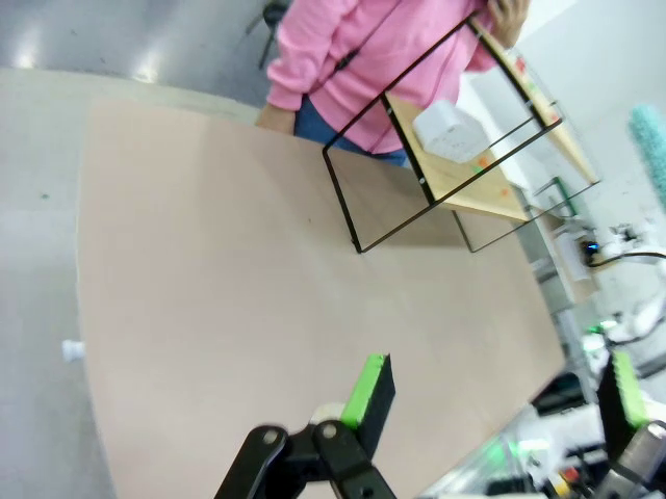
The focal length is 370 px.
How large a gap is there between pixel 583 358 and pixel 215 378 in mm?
1446

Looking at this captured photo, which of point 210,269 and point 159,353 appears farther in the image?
point 210,269

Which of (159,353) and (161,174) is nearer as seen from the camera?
(159,353)

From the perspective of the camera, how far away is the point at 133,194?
1.396 ft

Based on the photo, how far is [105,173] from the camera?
399mm

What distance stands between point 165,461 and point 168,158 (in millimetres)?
412

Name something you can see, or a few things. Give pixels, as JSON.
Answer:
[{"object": "shelf", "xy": [458, 167]}]

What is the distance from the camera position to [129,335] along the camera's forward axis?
343 mm

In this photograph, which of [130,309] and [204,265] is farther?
[204,265]

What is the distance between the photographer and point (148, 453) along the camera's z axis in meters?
0.295

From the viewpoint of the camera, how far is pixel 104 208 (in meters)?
0.381

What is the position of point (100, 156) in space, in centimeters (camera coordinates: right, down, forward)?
(-30.8, -14.5, 39.9)

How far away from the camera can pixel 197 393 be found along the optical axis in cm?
37.6

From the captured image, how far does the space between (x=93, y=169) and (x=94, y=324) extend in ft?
0.661

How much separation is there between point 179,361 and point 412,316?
1.430ft

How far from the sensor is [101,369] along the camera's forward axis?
300 millimetres

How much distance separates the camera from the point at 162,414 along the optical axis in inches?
13.00

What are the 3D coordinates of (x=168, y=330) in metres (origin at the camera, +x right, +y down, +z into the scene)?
(-0.193, 0.068, 0.386)
